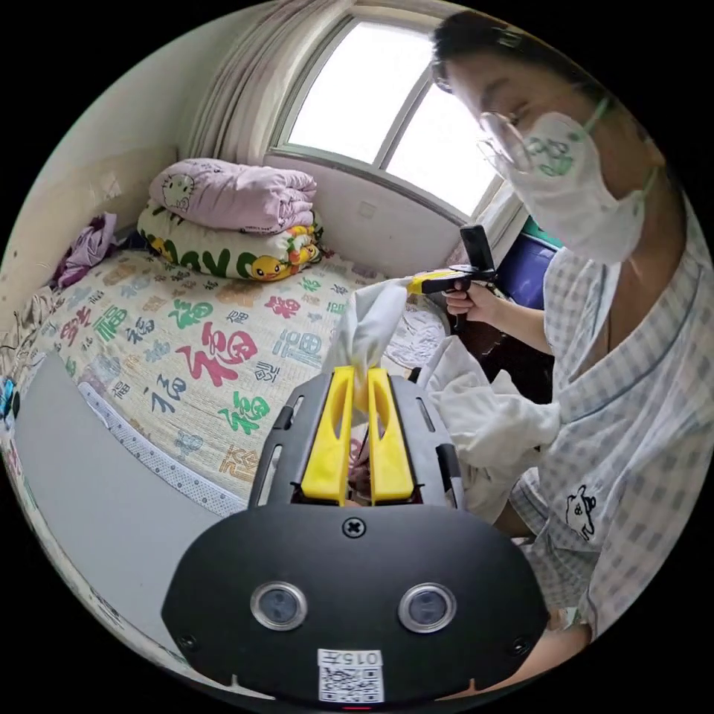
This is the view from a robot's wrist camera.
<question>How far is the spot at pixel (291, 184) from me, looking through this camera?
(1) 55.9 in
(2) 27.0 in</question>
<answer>2</answer>
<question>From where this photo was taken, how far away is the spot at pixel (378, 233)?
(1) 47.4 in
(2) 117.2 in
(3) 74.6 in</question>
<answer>1</answer>
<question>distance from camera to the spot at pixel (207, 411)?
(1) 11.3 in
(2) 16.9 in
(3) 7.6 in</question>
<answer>2</answer>
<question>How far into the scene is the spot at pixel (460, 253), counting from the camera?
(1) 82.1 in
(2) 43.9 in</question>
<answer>2</answer>
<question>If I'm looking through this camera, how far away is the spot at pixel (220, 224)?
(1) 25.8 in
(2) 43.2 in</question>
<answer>1</answer>
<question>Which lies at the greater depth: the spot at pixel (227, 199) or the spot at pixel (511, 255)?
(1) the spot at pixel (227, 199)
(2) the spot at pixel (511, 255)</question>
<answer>2</answer>
